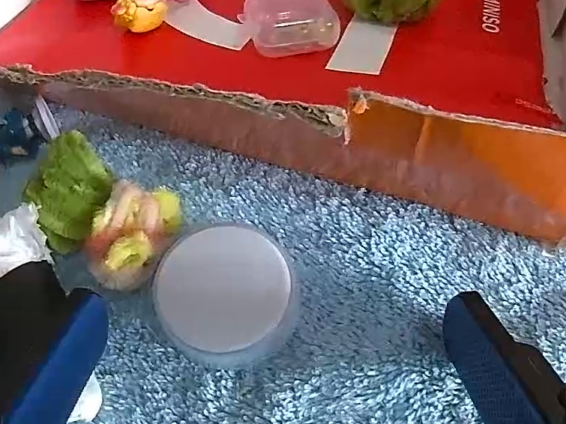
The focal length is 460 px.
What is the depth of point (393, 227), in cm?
13.2
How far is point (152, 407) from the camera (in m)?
0.11
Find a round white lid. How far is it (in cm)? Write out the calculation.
Position in the image: (228, 288)
Edge pixels: (152, 303), (296, 287)
Size in pixels = √((296 − 152)² + (303 − 287)²) = 145 px
True size ≈ 3.8 cm
Depth = focal length × true size ÷ size in pixels = 460 × 3.8 ÷ 145 = 12.1 cm
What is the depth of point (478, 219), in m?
0.13
